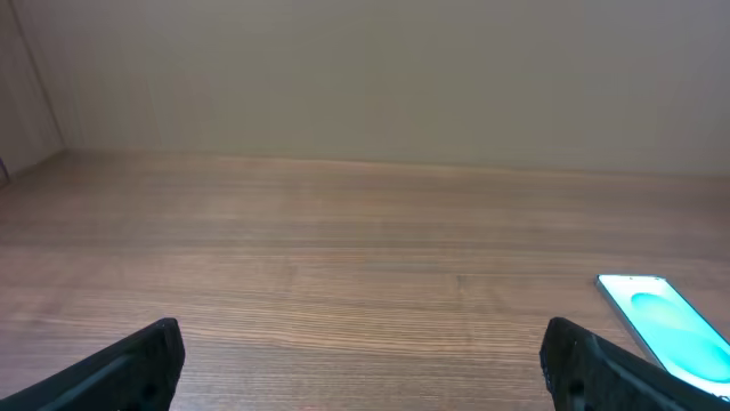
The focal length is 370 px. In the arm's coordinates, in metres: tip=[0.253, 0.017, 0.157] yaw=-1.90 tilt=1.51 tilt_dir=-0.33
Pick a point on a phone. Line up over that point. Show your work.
Phone: pixel (675, 335)
Where the gripper would land: below the picture
Gap right in the picture ≈ 0.271 m
Gap up in the picture ≈ 0.153 m
Picture right, in the arm's axes = (cos(yaw), sin(yaw)) = (cos(-1.90), sin(-1.90)) = (-0.323, -0.946)
Picture up, in the arm's axes = (-sin(yaw), cos(yaw)) = (0.946, -0.323)
Move = gap right · picture right + gap up · picture up = 0.271 · (-0.323, -0.946) + 0.153 · (0.946, -0.323) = (0.057, -0.306) m
Goal = tip + move = (0.253, 0.017) + (0.057, -0.306) = (0.310, -0.289) m
Distance to move = √(0.057² + (-0.306)²) = 0.311 m
Lined up before moving (within 0.02 m)? 0.311 ≥ 0.02, so no
